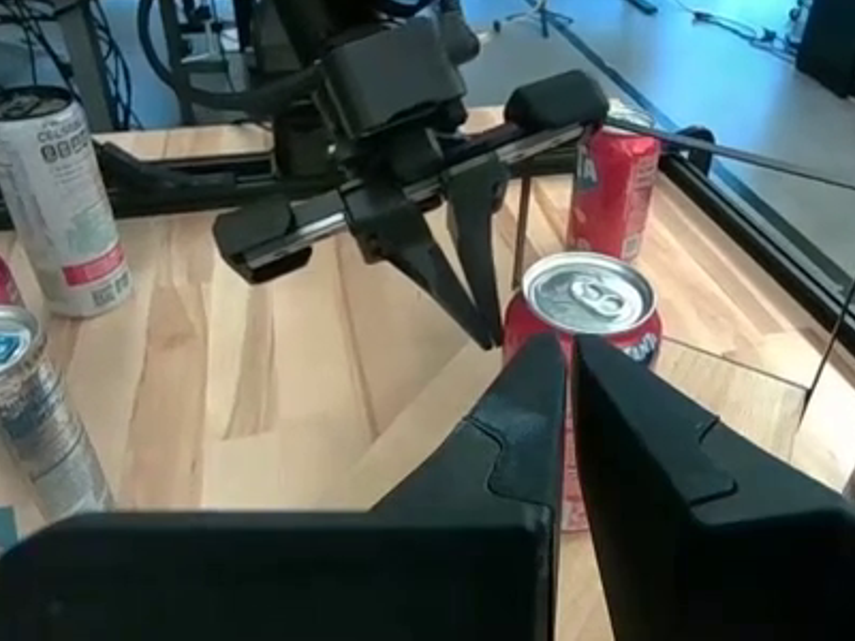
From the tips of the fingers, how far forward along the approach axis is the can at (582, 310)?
5.9 inches

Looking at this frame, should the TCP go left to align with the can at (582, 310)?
No

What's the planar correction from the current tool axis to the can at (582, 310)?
0.7 inches to the right; 2.4 inches down

